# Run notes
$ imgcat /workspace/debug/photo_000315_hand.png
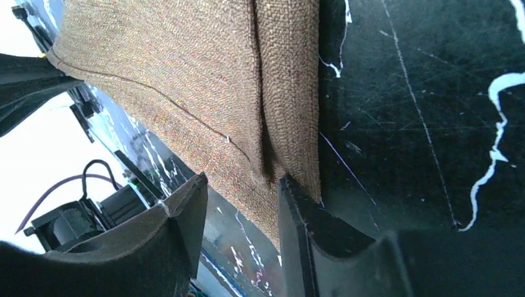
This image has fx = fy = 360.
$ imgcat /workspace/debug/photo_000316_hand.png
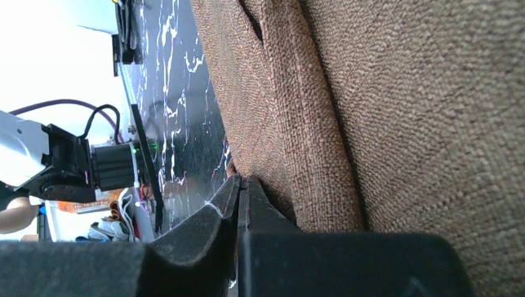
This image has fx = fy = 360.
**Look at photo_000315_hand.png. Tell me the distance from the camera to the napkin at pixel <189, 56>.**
5.6 inches

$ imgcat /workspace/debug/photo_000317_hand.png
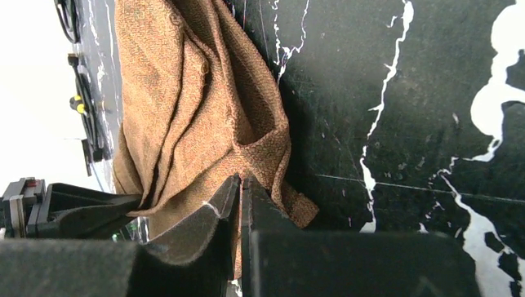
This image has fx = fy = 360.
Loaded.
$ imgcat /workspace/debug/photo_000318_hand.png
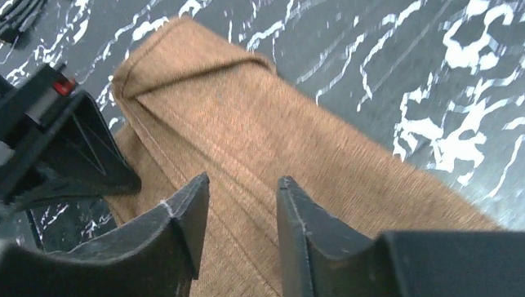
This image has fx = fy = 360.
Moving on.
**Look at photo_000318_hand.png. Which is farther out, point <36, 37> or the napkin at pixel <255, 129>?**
point <36, 37>

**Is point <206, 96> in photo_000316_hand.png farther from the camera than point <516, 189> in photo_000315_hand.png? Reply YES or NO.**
YES

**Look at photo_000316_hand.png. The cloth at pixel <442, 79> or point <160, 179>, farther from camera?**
point <160, 179>

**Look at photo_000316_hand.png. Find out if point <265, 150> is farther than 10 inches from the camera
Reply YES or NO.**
NO

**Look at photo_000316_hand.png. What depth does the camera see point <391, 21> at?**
2.9 inches

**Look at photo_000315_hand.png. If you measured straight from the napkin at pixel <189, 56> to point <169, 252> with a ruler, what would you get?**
3.3 inches

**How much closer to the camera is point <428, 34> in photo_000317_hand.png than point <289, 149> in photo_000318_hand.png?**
5.4 inches

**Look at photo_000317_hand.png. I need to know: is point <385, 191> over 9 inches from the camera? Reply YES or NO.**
NO

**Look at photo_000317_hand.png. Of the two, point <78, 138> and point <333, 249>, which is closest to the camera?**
point <333, 249>

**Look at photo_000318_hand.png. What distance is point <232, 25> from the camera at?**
10.5 inches

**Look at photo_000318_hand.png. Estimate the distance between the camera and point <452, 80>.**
7.5 inches

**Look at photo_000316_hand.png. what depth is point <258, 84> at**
4.9 inches

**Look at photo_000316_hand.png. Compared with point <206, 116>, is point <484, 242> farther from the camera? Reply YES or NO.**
NO

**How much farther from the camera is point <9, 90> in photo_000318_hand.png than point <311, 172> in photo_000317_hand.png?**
1.9 inches

